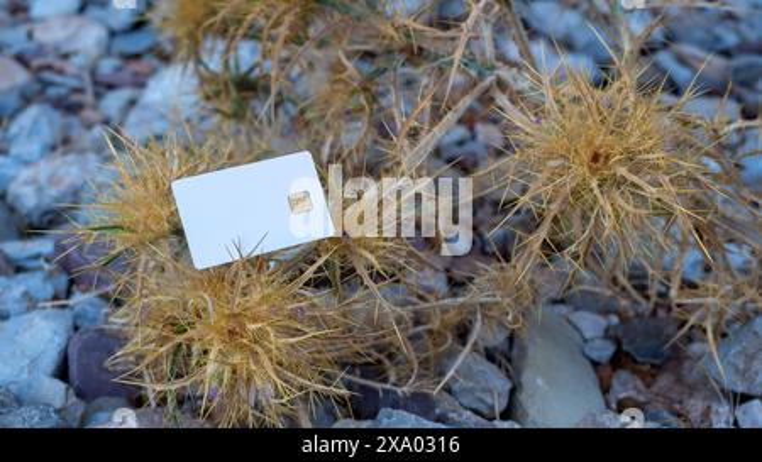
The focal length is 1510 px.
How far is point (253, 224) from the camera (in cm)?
79.4
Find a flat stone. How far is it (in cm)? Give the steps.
Location: (552, 376)
Edge pixels: (542, 312), (561, 425)
Apparent span = √((561 − 542)² + (425 − 312)²) = 115 px
Real span ≈ 7.0 cm
Depth = focal length × real span / apparent span = 1510 × 7.0 / 115 = 91.9 cm
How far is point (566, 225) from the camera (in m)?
0.806
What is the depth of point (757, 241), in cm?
86.7
